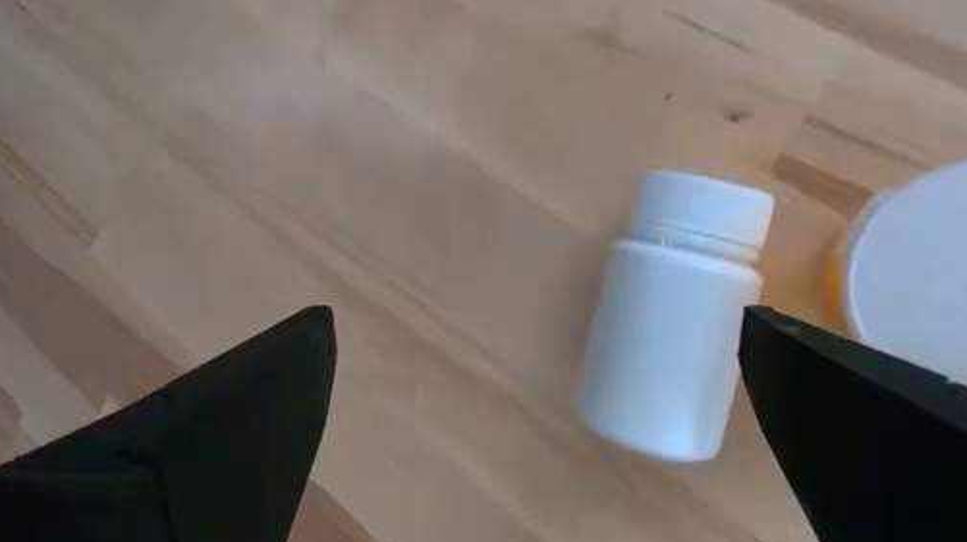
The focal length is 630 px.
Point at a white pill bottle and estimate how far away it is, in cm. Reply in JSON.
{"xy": [680, 288], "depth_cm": 15.3}
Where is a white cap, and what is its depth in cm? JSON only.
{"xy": [690, 203], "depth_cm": 15.5}
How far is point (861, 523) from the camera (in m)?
0.079
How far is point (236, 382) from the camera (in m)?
0.075
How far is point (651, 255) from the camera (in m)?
0.159
